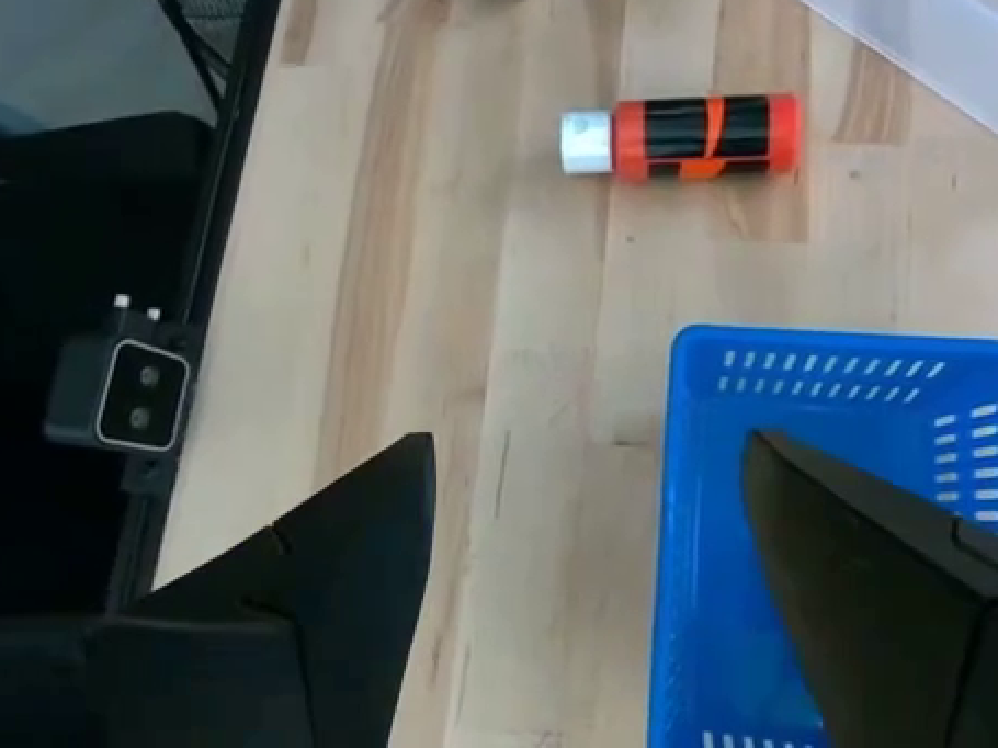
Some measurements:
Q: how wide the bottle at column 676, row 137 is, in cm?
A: roughly 3.2 cm
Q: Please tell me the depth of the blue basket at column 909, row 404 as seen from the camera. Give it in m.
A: roughly 0.274 m
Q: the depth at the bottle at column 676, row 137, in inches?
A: roughly 11.6 in
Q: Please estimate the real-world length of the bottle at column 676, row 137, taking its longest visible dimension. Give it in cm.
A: roughly 9.8 cm
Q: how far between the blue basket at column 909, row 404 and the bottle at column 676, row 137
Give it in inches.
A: roughly 5.5 in
